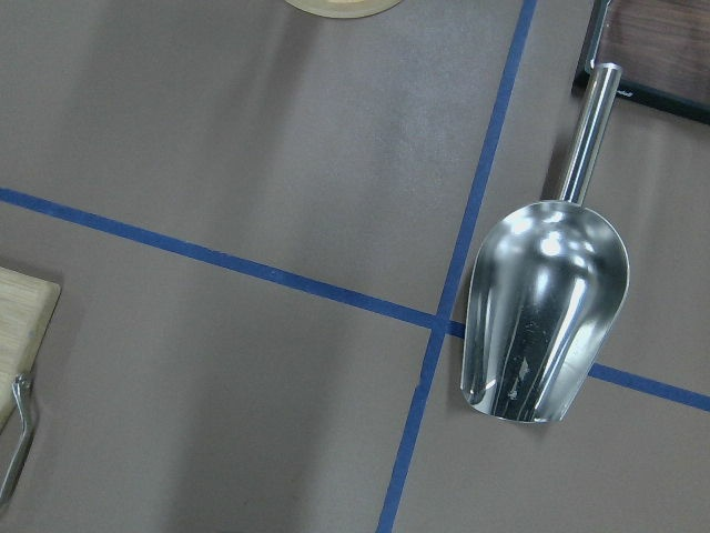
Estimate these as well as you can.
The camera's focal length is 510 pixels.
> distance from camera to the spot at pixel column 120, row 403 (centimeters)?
35
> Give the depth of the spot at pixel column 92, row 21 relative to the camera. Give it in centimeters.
38
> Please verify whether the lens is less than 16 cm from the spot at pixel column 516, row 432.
Nope.
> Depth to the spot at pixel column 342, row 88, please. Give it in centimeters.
38
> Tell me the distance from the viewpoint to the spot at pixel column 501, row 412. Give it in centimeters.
33
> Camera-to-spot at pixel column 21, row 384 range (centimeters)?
34
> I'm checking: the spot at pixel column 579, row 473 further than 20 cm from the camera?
Yep.
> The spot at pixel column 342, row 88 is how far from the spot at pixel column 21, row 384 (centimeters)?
30
